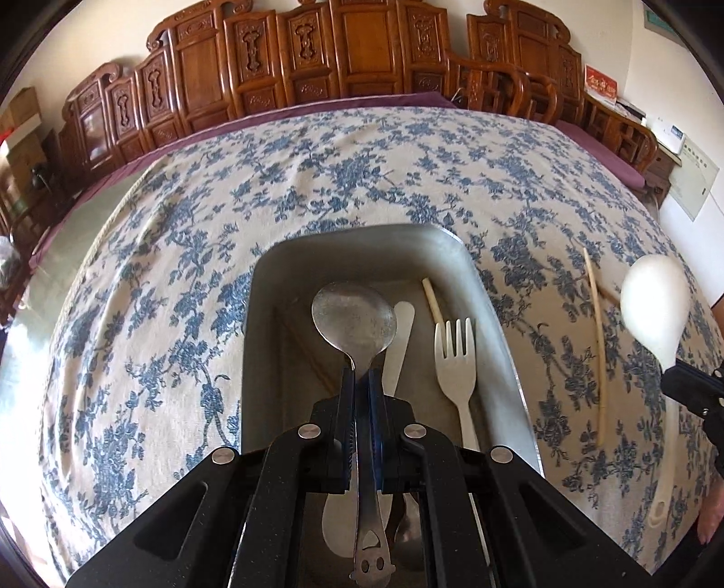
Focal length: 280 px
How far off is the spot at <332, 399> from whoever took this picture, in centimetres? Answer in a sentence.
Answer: Relative to the camera, the spot at <332, 399> sits at a depth of 10.0 cm.
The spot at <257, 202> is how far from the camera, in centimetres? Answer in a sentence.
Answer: The distance between the lens and the spot at <257, 202> is 27.7 cm.
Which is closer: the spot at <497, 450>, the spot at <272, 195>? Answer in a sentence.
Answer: Of the spot at <497, 450> and the spot at <272, 195>, the one in front from the camera's view is the spot at <497, 450>.
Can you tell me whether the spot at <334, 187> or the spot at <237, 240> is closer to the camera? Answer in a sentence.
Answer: Of the spot at <237, 240> and the spot at <334, 187>, the one nearer the lens is the spot at <237, 240>.
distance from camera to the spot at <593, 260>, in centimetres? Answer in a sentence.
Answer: The camera depth at the spot at <593, 260> is 21.5 cm.
